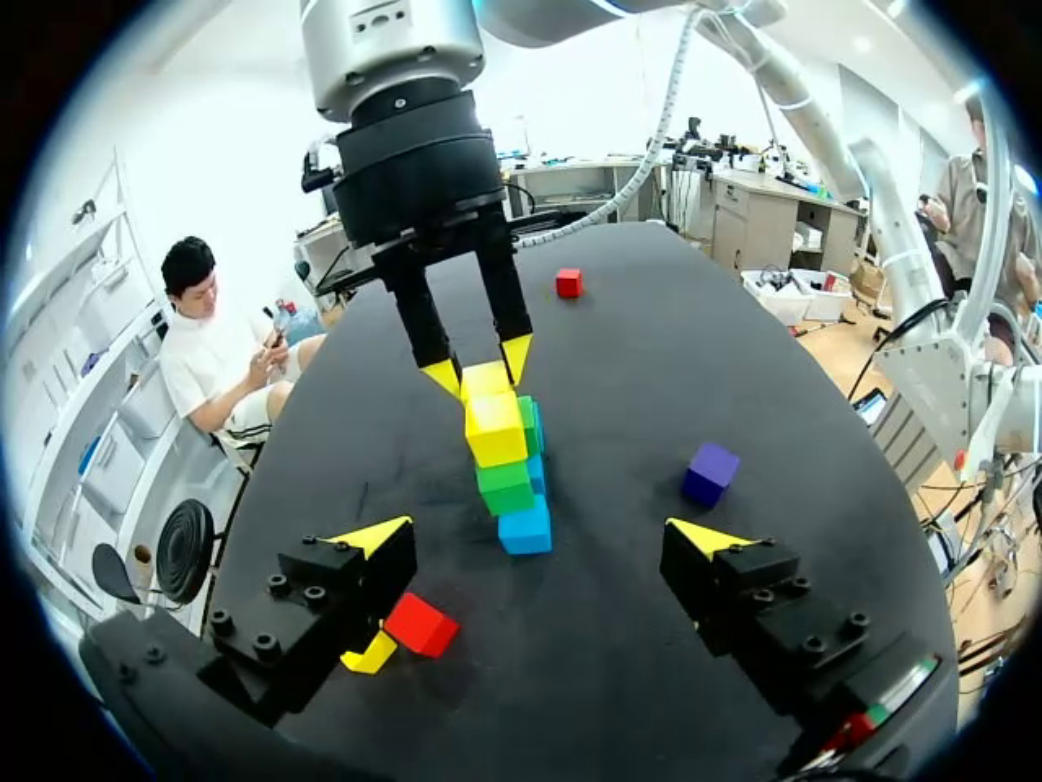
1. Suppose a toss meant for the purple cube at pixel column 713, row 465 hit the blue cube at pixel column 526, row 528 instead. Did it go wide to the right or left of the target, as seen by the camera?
Left
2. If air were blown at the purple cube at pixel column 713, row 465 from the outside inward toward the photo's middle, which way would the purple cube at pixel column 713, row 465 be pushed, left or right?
Left
